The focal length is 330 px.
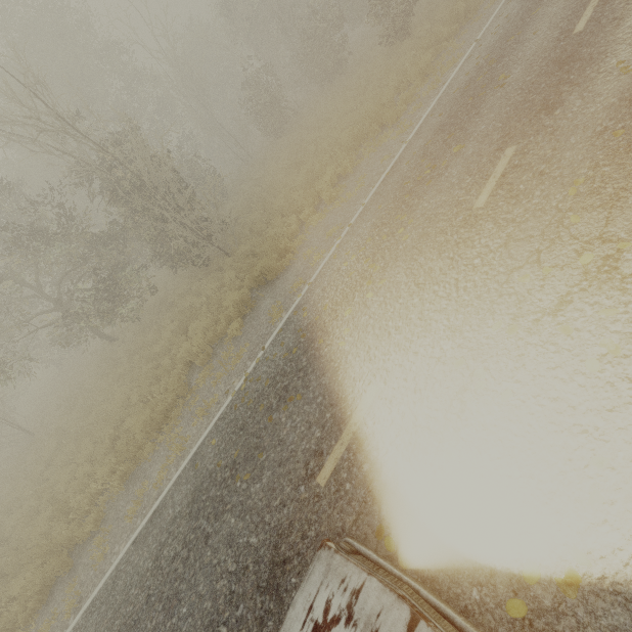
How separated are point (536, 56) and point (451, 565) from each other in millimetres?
9791

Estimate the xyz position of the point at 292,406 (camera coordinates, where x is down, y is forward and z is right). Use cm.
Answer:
(154, 555, -39)

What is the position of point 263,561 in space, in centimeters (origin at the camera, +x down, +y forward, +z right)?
(312, 411, -67)

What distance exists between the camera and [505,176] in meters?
5.51

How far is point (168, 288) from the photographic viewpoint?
19.2 m

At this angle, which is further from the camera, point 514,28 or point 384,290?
point 514,28

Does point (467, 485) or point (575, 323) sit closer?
point (467, 485)

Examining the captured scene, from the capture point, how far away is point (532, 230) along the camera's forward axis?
4.49 metres

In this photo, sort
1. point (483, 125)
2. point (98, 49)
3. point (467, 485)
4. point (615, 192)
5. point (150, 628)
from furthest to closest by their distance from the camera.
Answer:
1. point (98, 49)
2. point (483, 125)
3. point (150, 628)
4. point (615, 192)
5. point (467, 485)

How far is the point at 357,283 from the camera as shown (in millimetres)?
6535

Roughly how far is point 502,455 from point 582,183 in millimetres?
3855

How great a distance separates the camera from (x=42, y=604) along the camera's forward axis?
7.53 meters

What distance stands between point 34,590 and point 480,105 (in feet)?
49.9

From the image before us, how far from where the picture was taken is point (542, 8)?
28.1ft

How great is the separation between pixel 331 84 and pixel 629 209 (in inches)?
960

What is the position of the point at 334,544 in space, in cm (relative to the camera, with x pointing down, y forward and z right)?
(203, 287, 17)

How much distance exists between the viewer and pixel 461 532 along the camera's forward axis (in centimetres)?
298

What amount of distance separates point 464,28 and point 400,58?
3.08 metres

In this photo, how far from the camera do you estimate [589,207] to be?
4145 mm

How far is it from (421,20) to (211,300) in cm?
1765

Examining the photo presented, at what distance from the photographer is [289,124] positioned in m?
25.9

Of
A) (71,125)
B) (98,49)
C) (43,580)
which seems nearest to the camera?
(43,580)

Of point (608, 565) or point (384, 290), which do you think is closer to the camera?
point (608, 565)
